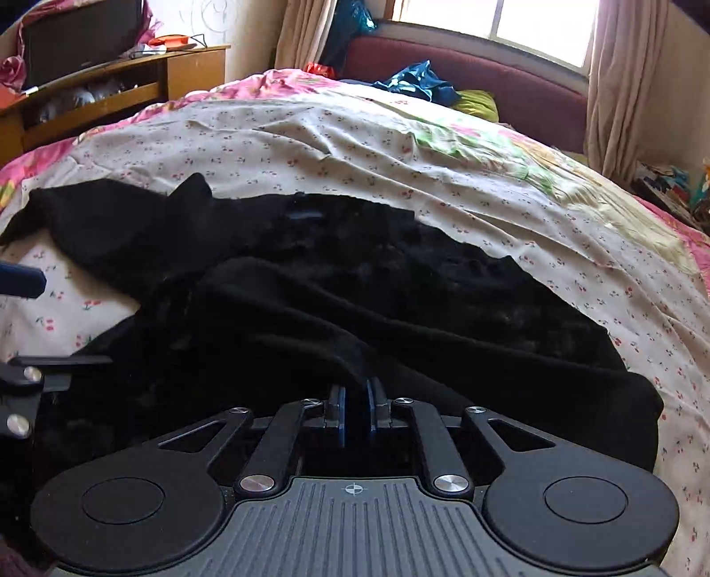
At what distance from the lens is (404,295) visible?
0.780 ft

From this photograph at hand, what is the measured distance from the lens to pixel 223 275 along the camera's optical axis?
0.197 m

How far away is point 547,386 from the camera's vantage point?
0.567 ft

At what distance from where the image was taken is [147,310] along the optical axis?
0.609 feet

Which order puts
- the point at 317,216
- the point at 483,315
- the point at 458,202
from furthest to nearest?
1. the point at 458,202
2. the point at 317,216
3. the point at 483,315

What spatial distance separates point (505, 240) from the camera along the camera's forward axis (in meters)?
0.343

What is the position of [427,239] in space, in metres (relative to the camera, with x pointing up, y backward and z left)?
(0.063, -0.301, -0.067)

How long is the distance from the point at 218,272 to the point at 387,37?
93.67 inches

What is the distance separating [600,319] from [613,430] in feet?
0.562

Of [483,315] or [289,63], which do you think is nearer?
[483,315]

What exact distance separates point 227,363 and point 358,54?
2.341 metres

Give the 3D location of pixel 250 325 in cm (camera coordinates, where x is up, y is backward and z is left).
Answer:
(-1.0, -16.7, 5.5)

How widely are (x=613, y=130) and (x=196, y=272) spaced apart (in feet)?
6.622

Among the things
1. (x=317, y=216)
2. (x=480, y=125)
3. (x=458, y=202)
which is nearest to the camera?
(x=317, y=216)

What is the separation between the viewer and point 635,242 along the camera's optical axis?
0.438 metres

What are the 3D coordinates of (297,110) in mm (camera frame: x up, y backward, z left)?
(347, -507, 102)

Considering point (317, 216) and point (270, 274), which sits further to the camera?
point (317, 216)

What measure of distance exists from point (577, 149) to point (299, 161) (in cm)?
189.2

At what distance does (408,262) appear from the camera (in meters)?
0.268

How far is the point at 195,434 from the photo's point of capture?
70mm

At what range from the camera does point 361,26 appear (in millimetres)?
1643

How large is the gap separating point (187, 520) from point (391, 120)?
67.9cm

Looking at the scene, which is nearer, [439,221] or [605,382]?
[605,382]
